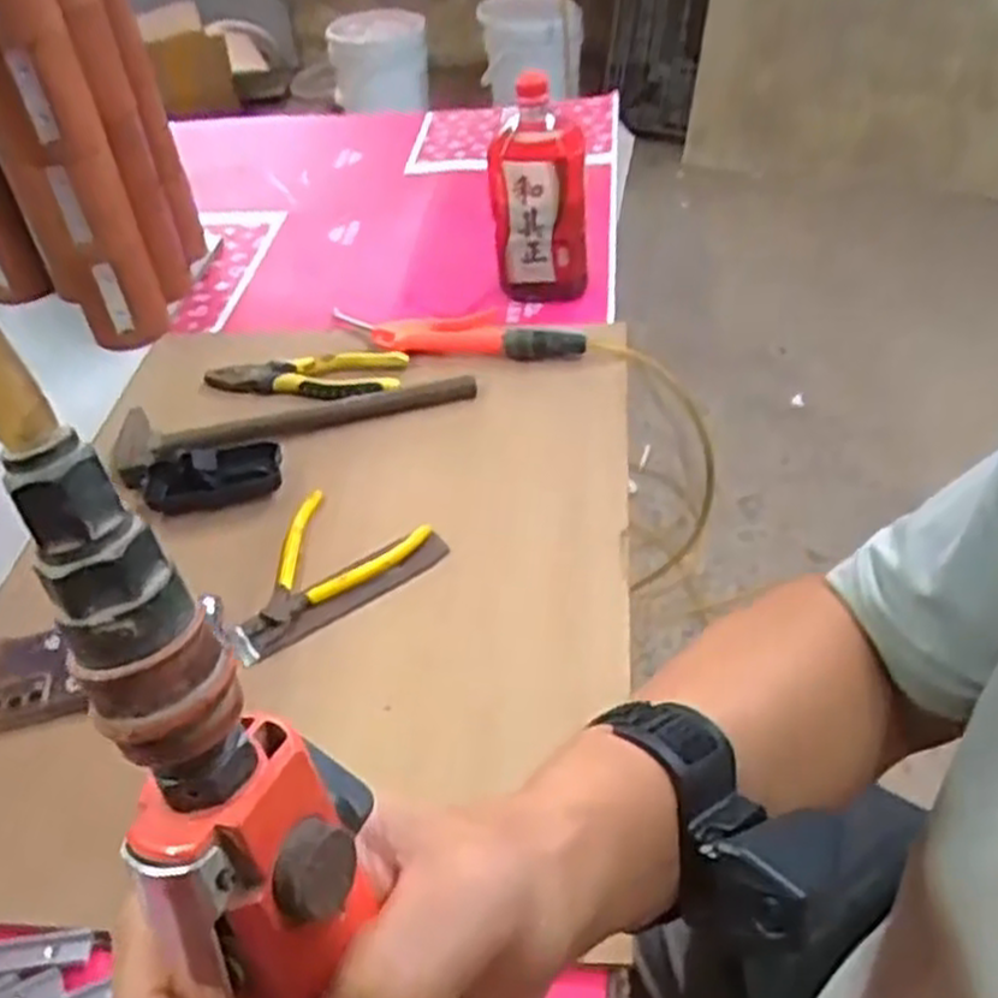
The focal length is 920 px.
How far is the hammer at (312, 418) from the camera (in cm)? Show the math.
Edge pixels: (113, 472), (471, 376)
True size parallel to the image plane ≈ 32.2 cm
Size in pixels = √((471 − 113)² + (472 − 376)²) = 371 px
Distance = focal length × true size ÷ size in pixels = 920 × 32.2 ÷ 371 = 79.8 cm
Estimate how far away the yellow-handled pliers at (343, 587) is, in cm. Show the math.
Edge pixels: (222, 638), (428, 525)
True size parallel to the image plane ≈ 17.7 cm
Size in pixels = √((428 − 222)² + (638 − 525)²) = 235 px
Distance = focal length × true size ÷ size in pixels = 920 × 17.7 ÷ 235 = 69.3 cm
